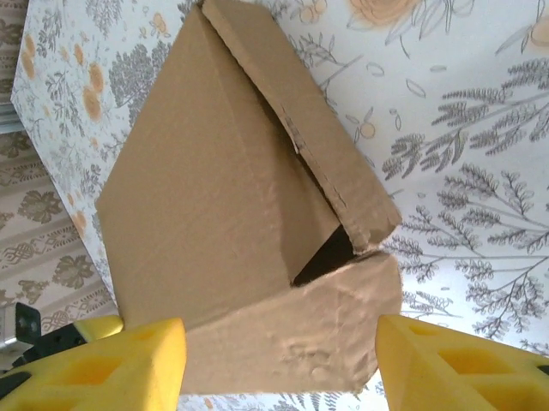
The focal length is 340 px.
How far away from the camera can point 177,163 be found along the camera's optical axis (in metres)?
0.203

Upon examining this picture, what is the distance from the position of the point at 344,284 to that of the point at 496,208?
99 millimetres

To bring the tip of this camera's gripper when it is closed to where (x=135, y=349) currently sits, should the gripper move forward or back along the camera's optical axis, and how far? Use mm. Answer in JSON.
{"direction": "back", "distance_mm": 21}

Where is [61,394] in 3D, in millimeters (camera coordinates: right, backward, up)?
(-38, -58, -33)

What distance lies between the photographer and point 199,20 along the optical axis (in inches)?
6.55

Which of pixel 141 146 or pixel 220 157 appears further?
pixel 141 146

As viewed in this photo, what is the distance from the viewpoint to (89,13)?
1.111 feet

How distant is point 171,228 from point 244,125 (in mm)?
98

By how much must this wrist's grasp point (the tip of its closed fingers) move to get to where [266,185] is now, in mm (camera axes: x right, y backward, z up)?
(-6, -54, 44)

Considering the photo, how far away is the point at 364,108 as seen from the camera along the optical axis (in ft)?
0.639

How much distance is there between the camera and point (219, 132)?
16.6 cm

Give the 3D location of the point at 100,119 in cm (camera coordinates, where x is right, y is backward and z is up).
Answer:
(-21.3, -40.1, 10.4)

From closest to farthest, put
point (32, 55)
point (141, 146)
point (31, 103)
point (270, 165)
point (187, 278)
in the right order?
point (270, 165)
point (187, 278)
point (141, 146)
point (32, 55)
point (31, 103)

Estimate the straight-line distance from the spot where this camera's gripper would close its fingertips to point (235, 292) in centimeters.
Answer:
7.6

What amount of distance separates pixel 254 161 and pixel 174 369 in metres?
0.092

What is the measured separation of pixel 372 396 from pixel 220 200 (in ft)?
0.714

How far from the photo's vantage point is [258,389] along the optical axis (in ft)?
0.599

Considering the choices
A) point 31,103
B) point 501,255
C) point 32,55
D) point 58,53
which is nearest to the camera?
point 501,255

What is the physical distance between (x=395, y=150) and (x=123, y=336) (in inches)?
6.55

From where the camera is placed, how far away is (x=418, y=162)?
186 mm

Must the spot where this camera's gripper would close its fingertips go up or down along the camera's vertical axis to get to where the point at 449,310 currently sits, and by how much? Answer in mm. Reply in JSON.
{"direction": "down", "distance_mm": 29}

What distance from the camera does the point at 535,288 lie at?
171 mm

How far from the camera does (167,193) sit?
218 mm

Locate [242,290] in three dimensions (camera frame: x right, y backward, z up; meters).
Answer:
(-0.017, -0.161, -0.041)

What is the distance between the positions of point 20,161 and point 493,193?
774 millimetres

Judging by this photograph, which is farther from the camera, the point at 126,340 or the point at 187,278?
the point at 187,278
